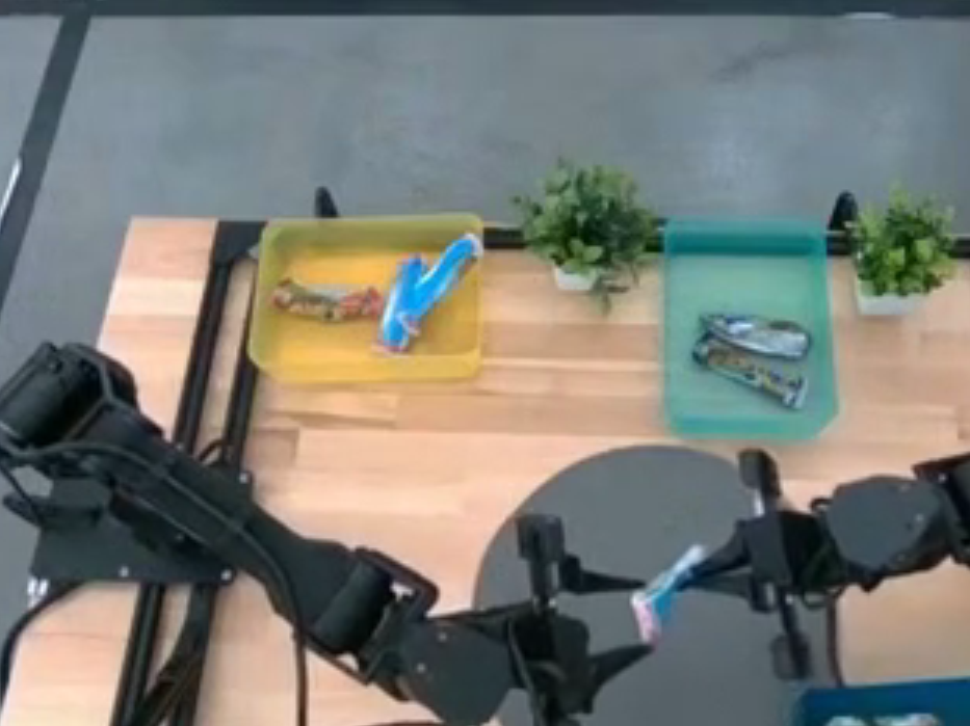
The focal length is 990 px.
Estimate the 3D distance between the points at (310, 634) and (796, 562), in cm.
34.3
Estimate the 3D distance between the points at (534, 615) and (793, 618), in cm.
21.8
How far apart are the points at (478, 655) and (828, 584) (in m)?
0.285
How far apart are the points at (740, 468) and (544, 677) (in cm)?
23.4
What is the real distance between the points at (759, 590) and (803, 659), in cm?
6.4
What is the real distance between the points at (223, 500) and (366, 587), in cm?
11.2
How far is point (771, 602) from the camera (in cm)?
78.1
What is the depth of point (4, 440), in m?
0.668
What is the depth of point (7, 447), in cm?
65.8
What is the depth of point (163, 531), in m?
0.891
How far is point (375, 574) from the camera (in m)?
0.689
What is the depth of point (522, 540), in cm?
75.4
